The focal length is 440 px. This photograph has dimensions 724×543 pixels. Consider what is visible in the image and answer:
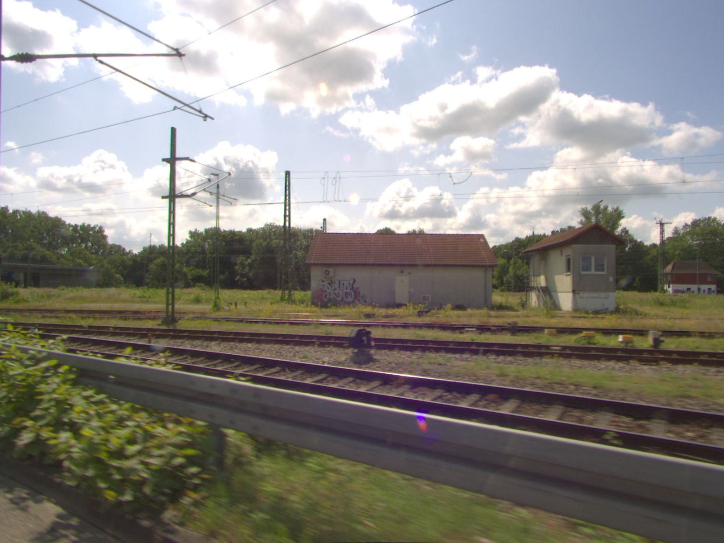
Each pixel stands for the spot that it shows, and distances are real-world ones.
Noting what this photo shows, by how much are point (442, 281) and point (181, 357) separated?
28088mm

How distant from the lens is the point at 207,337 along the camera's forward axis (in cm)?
1462

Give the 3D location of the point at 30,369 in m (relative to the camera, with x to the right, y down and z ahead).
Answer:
(-3.09, 0.89, 4.29)

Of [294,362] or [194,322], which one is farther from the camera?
[194,322]

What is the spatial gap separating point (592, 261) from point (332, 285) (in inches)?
786

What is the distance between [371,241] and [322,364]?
30.6 m

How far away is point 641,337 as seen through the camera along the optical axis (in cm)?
1519

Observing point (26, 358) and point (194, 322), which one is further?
point (194, 322)

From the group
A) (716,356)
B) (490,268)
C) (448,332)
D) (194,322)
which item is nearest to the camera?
(716,356)

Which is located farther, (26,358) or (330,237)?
(330,237)

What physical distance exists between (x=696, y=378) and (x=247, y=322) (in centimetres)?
1758

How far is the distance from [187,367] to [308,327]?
33.1ft

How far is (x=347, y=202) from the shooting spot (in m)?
22.1

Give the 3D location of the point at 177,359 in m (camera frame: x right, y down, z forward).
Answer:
(-4.45, 2.04, 10.94)

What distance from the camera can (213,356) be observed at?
1093 centimetres

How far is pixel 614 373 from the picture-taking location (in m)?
8.60

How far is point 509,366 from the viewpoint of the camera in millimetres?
9831

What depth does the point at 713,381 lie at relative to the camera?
7868 millimetres

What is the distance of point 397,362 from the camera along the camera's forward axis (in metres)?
9.93

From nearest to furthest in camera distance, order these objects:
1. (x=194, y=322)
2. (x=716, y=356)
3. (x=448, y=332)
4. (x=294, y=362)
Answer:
(x=294, y=362), (x=716, y=356), (x=448, y=332), (x=194, y=322)

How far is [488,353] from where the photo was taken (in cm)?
1148

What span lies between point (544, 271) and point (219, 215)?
31.7m

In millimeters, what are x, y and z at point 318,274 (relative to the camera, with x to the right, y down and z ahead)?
(-3584, 222, 37321)
